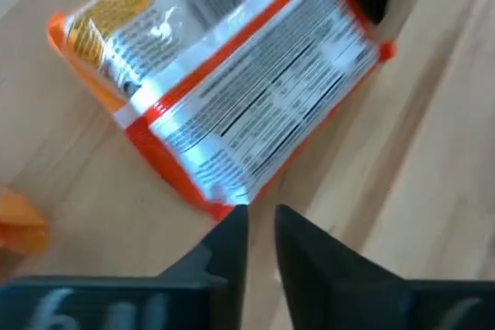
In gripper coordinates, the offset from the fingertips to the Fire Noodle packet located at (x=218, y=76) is 1.8 cm left, 4.9 cm up and 3.1 cm forward.
